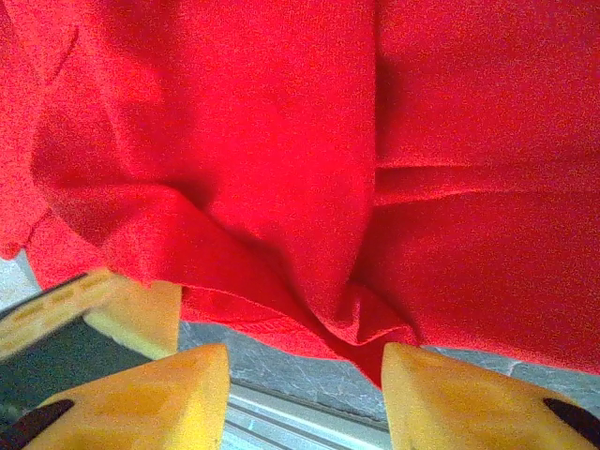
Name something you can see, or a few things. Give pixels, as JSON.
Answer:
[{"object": "red t-shirt", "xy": [281, 187]}]

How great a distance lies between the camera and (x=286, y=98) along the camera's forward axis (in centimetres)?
9.0

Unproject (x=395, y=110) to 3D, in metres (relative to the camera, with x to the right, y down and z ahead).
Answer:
(0.019, -0.023, 0.076)

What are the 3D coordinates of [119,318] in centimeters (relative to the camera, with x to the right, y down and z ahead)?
(-6.0, 3.1, 11.8)

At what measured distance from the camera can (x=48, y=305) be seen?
0.134 m

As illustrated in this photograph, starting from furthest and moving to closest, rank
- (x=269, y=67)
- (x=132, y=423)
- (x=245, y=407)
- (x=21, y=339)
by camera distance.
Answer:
(x=245, y=407) → (x=21, y=339) → (x=269, y=67) → (x=132, y=423)

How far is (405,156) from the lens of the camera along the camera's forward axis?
0.078m

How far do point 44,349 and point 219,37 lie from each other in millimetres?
101

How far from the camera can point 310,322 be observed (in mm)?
112

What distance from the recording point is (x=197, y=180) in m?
0.124

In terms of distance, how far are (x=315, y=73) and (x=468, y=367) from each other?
70 mm

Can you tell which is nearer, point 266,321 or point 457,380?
point 457,380

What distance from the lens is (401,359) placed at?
0.260 ft

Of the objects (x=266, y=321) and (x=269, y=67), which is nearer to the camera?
(x=269, y=67)

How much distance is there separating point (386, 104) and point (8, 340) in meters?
0.134

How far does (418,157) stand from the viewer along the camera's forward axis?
7.7 centimetres

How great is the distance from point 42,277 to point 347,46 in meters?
0.484

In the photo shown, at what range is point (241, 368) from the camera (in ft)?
0.801
